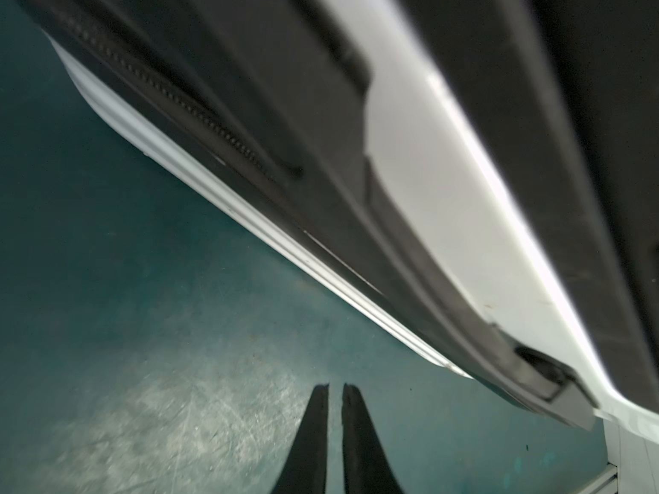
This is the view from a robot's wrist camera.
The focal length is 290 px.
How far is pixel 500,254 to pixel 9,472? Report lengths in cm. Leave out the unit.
22.5
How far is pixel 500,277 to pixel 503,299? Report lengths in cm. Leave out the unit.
1.5
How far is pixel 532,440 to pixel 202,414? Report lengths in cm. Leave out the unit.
42.2
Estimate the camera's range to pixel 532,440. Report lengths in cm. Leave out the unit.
37.1
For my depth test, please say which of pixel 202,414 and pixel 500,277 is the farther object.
pixel 202,414
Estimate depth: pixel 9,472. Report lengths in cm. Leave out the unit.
13.9
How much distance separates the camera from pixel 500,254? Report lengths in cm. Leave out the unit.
7.3
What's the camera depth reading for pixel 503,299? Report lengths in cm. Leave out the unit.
9.3
